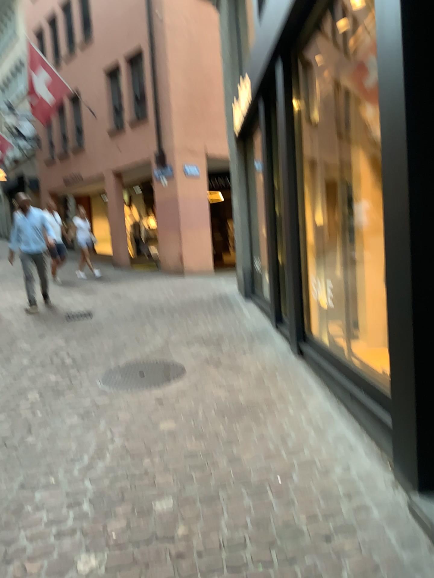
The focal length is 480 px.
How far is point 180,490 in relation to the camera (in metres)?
2.23

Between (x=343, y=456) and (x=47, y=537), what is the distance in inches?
55.0

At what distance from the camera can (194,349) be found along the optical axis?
14.8 feet

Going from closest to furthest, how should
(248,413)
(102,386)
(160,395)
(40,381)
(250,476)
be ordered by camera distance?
1. (250,476)
2. (248,413)
3. (160,395)
4. (102,386)
5. (40,381)

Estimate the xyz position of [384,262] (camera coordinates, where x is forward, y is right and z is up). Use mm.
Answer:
(2006, 700, 86)

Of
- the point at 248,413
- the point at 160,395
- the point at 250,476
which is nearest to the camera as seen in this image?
the point at 250,476

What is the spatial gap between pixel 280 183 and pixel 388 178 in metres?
2.19

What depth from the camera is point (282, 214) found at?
160 inches

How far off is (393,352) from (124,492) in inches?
54.3

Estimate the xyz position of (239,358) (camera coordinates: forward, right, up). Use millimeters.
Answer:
(4098, 200, -650)

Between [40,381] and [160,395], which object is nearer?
[160,395]

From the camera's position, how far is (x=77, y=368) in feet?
14.0

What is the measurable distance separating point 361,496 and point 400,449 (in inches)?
10.2

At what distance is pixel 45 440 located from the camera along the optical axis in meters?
2.88

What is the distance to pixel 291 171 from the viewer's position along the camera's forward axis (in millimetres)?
4012

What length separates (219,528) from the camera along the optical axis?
76.3 inches

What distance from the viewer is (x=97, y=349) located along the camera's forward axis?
15.7ft

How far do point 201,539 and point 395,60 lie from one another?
2.00 m

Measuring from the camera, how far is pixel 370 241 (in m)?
4.03

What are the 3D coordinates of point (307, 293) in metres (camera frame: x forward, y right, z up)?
(4.07, 0.77, -0.09)

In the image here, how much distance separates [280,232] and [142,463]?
2286 millimetres

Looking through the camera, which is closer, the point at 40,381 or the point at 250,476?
the point at 250,476
